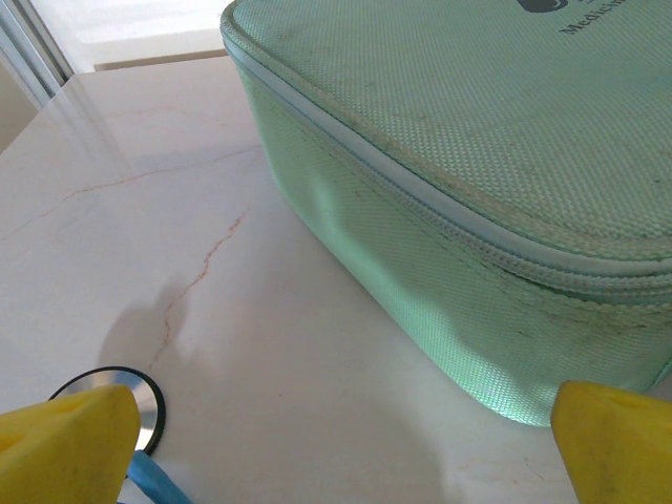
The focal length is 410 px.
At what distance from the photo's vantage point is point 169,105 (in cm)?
34.4

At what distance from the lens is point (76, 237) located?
24.4cm

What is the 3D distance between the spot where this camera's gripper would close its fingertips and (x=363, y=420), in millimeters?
67

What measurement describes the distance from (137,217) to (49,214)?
64mm

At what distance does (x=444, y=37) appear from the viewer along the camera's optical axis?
0.488 ft

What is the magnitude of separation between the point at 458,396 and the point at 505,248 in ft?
0.27

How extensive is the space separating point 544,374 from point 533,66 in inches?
3.71

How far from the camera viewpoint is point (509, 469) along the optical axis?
0.447 ft

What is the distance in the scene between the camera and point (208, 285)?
20.7cm

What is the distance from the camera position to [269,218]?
0.769 feet

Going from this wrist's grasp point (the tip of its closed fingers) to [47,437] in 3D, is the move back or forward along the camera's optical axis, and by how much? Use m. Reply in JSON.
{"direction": "back", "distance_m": 0.025}

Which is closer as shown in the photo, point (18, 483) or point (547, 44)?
point (18, 483)

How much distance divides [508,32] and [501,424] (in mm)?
140

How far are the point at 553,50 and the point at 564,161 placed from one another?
5.9 cm

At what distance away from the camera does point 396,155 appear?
0.367 feet

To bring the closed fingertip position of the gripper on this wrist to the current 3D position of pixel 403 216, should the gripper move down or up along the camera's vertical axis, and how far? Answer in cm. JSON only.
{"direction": "up", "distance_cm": 4.5}

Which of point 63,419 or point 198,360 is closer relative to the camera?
point 63,419

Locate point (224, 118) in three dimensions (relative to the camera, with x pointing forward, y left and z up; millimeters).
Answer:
(318, 87, 102)

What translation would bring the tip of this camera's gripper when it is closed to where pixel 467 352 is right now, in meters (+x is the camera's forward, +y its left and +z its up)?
(0.044, -0.042, 0.001)

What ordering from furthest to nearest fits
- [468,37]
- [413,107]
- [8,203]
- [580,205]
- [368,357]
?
[8,203]
[368,357]
[468,37]
[413,107]
[580,205]

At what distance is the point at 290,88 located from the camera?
0.15 m

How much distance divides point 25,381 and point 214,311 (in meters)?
0.09

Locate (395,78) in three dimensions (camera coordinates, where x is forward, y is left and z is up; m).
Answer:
(0.133, -0.019, 0.055)

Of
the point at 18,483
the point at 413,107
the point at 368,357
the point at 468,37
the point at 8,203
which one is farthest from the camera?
the point at 8,203

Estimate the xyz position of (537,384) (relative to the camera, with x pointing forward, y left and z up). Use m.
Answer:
(0.125, -0.061, -0.041)

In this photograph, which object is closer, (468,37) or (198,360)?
(468,37)

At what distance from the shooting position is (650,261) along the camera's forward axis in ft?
0.28
